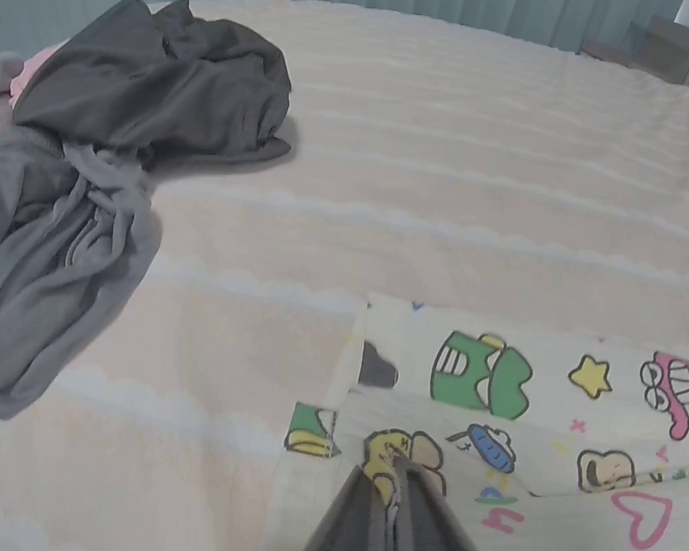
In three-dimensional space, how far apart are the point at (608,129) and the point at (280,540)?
61 centimetres
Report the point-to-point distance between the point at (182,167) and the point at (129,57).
10 centimetres
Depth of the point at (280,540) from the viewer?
11 centimetres
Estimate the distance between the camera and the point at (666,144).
42 centimetres
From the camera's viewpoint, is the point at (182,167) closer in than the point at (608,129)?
yes
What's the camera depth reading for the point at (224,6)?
81 centimetres
